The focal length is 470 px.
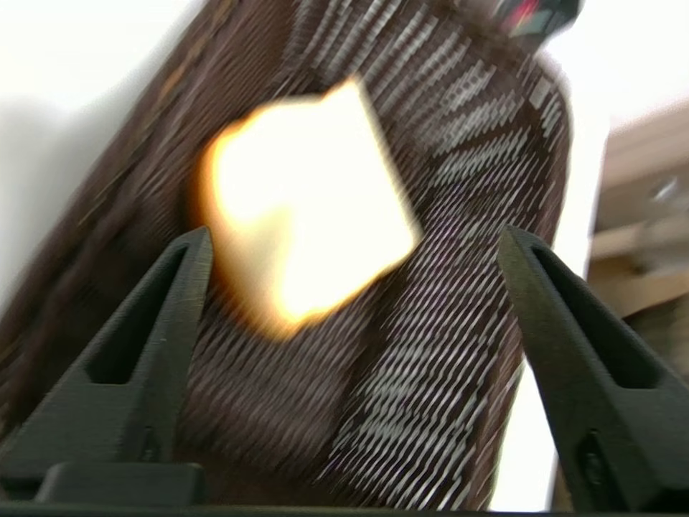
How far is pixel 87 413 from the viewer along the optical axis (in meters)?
0.070

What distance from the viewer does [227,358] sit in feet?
0.858

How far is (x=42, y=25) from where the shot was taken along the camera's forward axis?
0.835 ft

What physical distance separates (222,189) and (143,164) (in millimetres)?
45

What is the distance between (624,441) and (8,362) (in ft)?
0.509

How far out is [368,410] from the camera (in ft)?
0.899

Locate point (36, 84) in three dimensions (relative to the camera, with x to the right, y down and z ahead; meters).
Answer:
(-0.170, -0.096, 0.246)

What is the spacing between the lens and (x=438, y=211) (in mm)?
329

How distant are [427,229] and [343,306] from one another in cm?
8.0

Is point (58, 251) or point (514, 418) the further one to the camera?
point (514, 418)

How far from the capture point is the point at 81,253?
14.9cm

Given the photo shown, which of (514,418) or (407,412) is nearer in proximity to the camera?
(407,412)

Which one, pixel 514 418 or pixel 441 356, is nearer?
pixel 441 356

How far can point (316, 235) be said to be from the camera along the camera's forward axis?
24.4cm

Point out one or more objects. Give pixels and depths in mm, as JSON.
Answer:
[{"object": "bread", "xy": [302, 209], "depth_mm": 240}, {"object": "basket weave", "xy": [438, 345], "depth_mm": 267}]

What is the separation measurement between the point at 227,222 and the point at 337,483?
15.6cm

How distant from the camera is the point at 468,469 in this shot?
214 millimetres

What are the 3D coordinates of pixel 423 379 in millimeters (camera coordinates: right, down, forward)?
(43, 67, 260)
